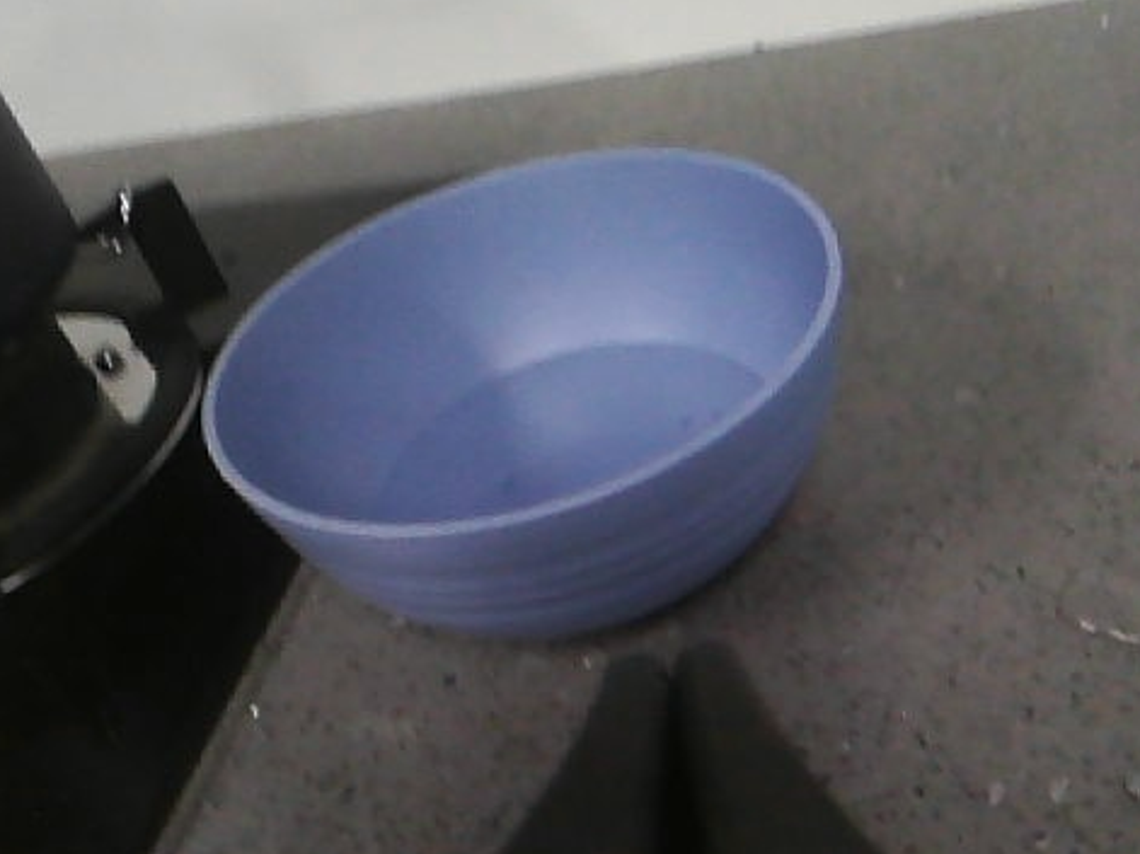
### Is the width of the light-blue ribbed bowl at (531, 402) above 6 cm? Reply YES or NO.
YES.

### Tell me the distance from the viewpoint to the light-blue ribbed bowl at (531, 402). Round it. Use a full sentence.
The distance from the camera to the light-blue ribbed bowl at (531, 402) is 0.34 m.

